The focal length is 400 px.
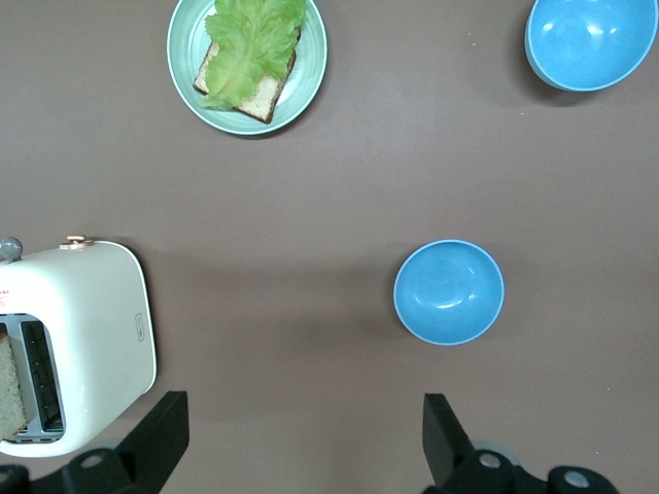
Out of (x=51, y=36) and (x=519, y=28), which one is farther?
(x=51, y=36)

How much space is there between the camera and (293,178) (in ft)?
1.732

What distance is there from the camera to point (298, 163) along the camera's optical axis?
524 millimetres

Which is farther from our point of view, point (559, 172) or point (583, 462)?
point (583, 462)

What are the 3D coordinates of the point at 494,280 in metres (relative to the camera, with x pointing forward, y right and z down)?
(0.494, 0.201, 0.036)

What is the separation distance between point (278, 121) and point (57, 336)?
0.348 meters

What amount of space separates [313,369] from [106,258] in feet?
1.027

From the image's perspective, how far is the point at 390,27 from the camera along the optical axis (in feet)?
1.601

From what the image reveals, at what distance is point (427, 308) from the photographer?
53.5 centimetres

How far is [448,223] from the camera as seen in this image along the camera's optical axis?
1.716 ft

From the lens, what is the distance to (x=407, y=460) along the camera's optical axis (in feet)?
1.921

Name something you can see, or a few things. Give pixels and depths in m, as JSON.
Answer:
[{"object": "blue bowl", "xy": [450, 291], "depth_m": 0.533}]

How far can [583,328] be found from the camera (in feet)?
1.751

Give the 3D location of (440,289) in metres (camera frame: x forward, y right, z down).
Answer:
(0.533, 0.144, 0.051)

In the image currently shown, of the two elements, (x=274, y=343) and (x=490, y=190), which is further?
(x=274, y=343)

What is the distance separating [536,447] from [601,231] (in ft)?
1.041

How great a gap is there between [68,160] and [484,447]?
709 millimetres

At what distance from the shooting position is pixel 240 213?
0.541 metres
